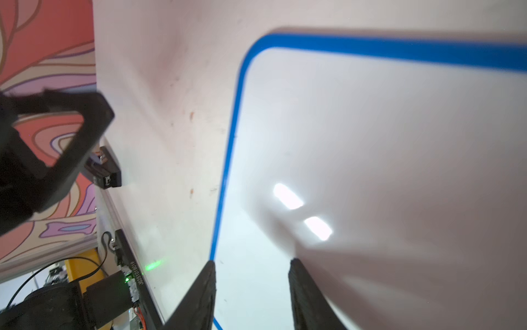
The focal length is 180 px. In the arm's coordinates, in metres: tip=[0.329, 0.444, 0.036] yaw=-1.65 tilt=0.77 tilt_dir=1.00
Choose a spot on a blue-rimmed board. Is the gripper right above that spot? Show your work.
Blue-rimmed board: pixel (310, 79)
Where the gripper would land: (280, 250)
Offset right in the image ≈ 0.019 m
Offset up in the image ≈ 0.087 m
Image right, in the arm's axes = (cos(yaw), sin(yaw)) = (cos(-1.65), sin(-1.65)) = (-0.079, -0.997)
Image up, in the arm's axes = (-sin(yaw), cos(yaw)) = (0.997, -0.079)
Move = offset right × image right + offset up × image up = 0.019 × (-0.079, -0.997) + 0.087 × (0.997, -0.079) = (0.085, -0.026) m
New position = tip + move = (0.329, 0.444) + (0.085, -0.026) = (0.414, 0.418) m
Length of the move = √(0.085² + (-0.026)²) = 0.089 m
Lined up (within 0.02 m)? 0.089 ≥ 0.02, so no
